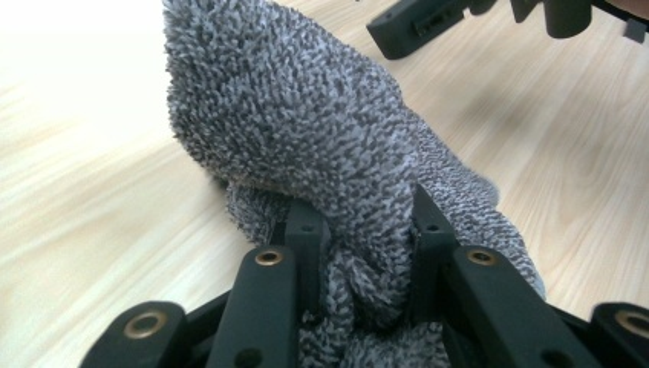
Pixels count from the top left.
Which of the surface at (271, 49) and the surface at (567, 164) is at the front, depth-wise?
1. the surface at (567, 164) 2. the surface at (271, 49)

2

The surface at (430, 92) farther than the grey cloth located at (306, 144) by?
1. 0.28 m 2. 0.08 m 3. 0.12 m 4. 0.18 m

4

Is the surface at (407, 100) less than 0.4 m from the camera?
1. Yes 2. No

1

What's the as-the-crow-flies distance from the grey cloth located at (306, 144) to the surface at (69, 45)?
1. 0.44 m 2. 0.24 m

2

